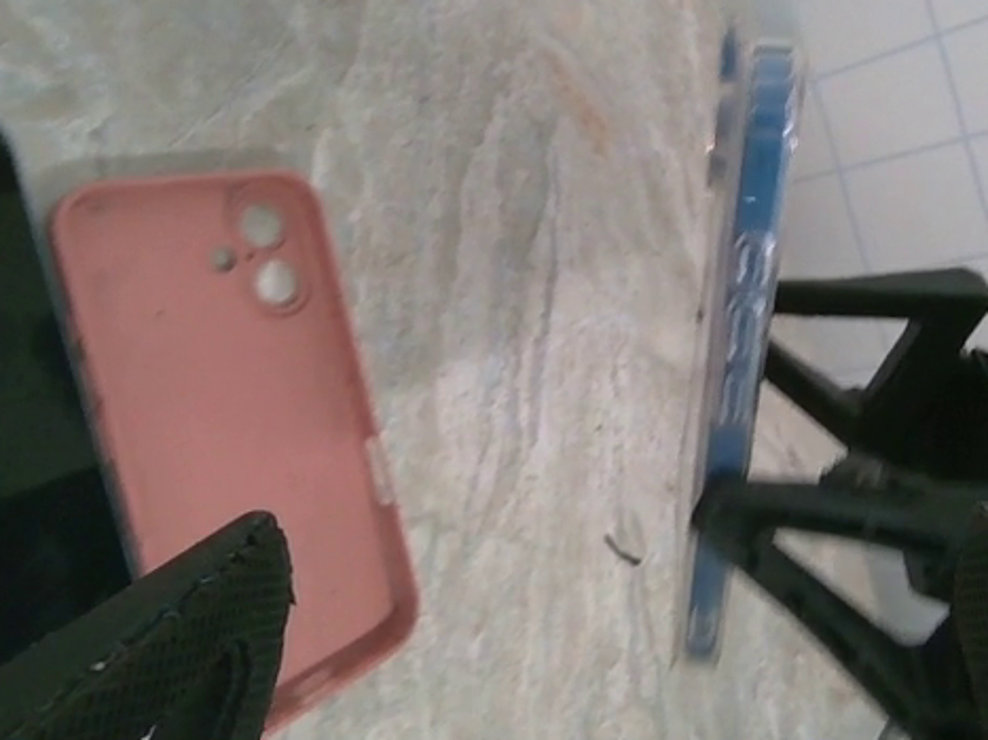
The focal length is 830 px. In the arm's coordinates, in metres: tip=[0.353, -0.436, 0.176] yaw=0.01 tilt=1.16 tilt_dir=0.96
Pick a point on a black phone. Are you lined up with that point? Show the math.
Black phone: at (30, 540)
Spot straight below the gripper: (59, 565)
Gap right in the image ≈ -0.007 m
Gap up in the image ≈ 0.006 m
Image right, in the arm's axes = (cos(yaw), sin(yaw)) = (cos(0.01), sin(0.01)) = (1.000, 0.010)
Image up, in the arm's axes = (-sin(yaw), cos(yaw)) = (-0.010, 1.000)
Move = gap right · image right + gap up · image up = -0.007 · (1.000, 0.010) + 0.006 · (-0.010, 1.000) = (-0.007, 0.006) m
Target = tip + move = (0.353, -0.436) + (-0.007, 0.006) = (0.346, -0.430) m
Length of the move = √((-0.007)² + 0.006²) = 0.009 m
Lined up (within 0.02 m)? 0.009 < 0.02, so yes
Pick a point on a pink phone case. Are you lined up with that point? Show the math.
Pink phone case: at (208, 318)
Spot straight below the gripper: (59, 565)
Gap right in the image ≈ 0.026 m
Gap up in the image ≈ 0.066 m
Image right, in the arm's axes = (cos(yaw), sin(yaw)) = (cos(0.01), sin(0.01)) = (1.000, 0.010)
Image up, in the arm's axes = (-sin(yaw), cos(yaw)) = (-0.010, 1.000)
Move = gap right · image right + gap up · image up = 0.026 · (1.000, 0.010) + 0.066 · (-0.010, 1.000) = (0.025, 0.066) m
Target = tip + move = (0.353, -0.436) + (0.025, 0.066) = (0.378, -0.370) m
Length of the move = √(0.025² + 0.066²) = 0.071 m
Lined up (within 0.02 m)? 0.071 ≥ 0.02, so no
